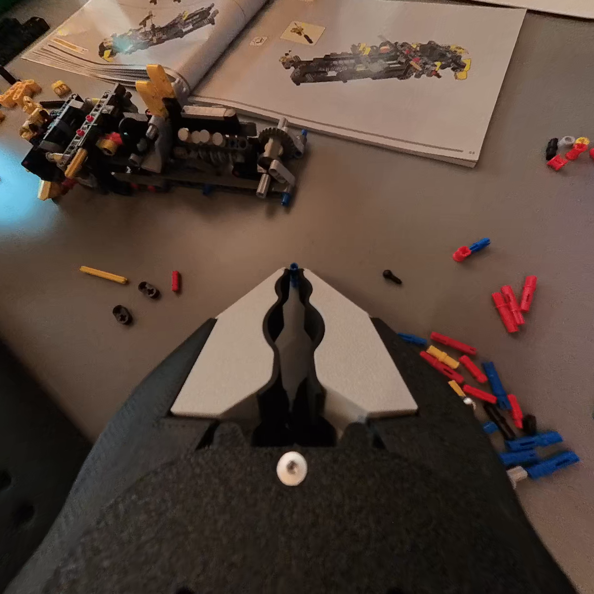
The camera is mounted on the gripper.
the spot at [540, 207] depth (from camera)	166 mm
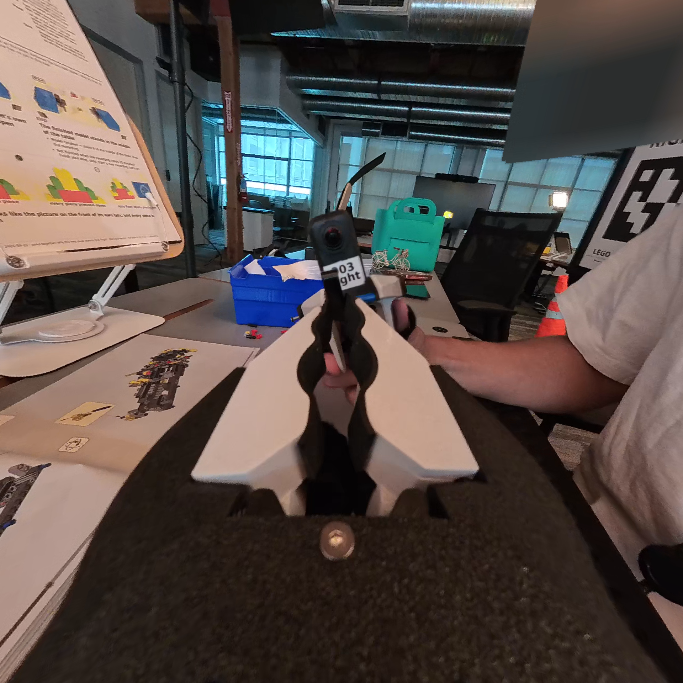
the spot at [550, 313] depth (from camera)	1867 mm
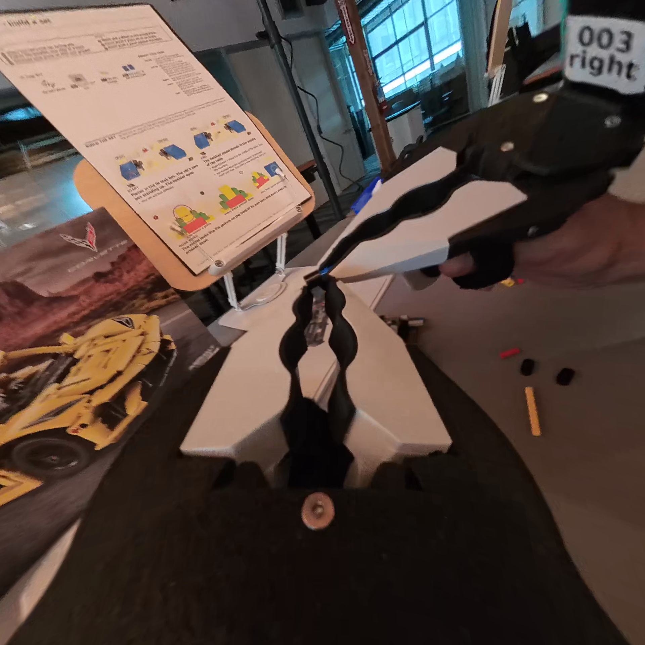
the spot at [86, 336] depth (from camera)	312 mm
